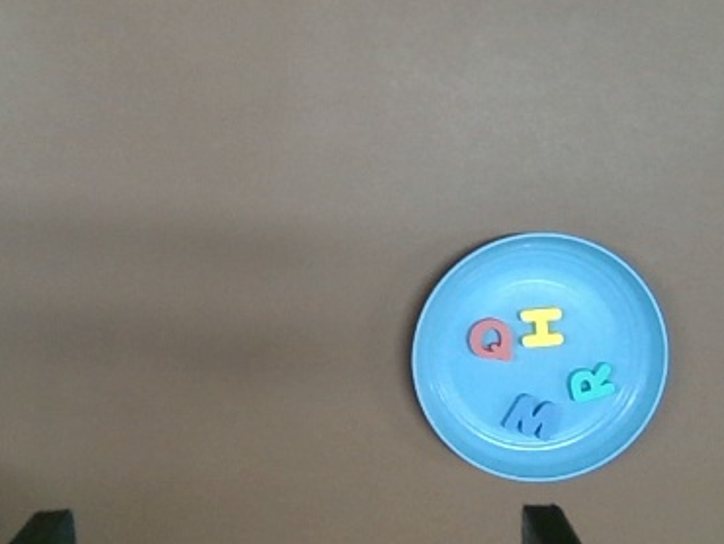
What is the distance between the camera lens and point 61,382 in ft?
2.045

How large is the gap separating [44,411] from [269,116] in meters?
0.308

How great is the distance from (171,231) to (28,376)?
6.78 inches

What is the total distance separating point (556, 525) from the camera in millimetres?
138

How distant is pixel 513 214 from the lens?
59.7cm

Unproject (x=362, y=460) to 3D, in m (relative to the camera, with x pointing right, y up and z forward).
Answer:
(0.001, -0.155, 0.629)

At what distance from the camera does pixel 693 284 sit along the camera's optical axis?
0.602 m

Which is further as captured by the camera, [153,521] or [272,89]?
[153,521]

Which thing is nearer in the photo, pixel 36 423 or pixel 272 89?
pixel 272 89

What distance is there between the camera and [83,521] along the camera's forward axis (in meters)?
0.641

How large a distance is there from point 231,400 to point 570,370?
0.899 ft

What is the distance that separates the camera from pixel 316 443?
24.70 inches

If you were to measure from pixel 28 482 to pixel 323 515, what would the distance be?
0.821ft

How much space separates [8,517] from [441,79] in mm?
512

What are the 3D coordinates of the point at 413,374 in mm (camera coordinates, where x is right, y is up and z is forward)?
(40, -79, 591)

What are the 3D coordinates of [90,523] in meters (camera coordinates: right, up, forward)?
(-0.229, -0.212, 0.641)

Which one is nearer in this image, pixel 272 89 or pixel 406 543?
pixel 272 89

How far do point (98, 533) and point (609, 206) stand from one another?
1.639ft

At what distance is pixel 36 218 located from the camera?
1.981 feet

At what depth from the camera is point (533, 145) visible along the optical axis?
0.589m

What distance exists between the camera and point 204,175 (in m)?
0.596
